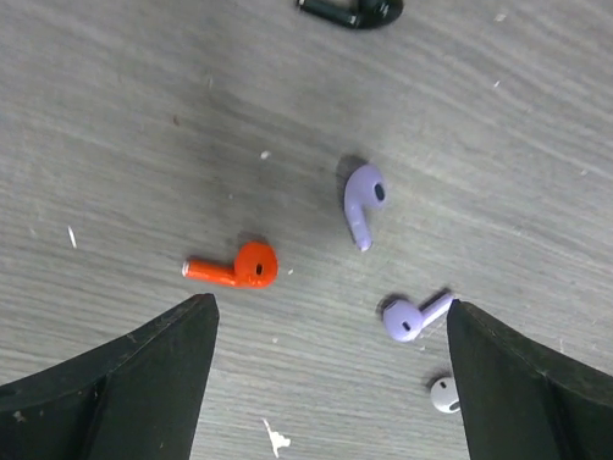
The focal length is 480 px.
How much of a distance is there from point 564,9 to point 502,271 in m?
0.103

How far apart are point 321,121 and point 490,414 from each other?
4.17 inches

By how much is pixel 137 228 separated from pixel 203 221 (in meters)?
0.022

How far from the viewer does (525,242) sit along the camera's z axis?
7.80 inches

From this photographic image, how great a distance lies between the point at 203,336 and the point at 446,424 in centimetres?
14.7

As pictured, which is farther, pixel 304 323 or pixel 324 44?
pixel 304 323

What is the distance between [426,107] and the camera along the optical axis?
0.559 feet

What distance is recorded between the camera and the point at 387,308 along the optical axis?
194 millimetres

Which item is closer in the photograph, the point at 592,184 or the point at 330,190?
the point at 330,190

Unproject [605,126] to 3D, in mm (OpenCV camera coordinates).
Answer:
(121, -42, 187)

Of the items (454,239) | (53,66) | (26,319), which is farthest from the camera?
(454,239)

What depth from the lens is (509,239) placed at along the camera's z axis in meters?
0.196

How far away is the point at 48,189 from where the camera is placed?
15.6 centimetres

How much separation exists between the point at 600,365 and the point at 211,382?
0.194 meters

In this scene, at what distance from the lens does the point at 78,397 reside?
7.3 centimetres

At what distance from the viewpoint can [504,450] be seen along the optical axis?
95 mm

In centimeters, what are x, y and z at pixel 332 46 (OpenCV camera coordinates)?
(0.9, -5.9, 15.7)

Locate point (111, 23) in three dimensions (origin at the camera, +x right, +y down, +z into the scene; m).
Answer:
(-0.056, -0.060, 0.144)

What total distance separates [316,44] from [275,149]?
0.036 meters

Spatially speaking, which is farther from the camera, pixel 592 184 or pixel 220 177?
pixel 592 184

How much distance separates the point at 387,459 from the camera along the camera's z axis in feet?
0.740

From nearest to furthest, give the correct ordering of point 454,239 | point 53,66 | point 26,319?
point 53,66, point 26,319, point 454,239

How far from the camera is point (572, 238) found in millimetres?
202
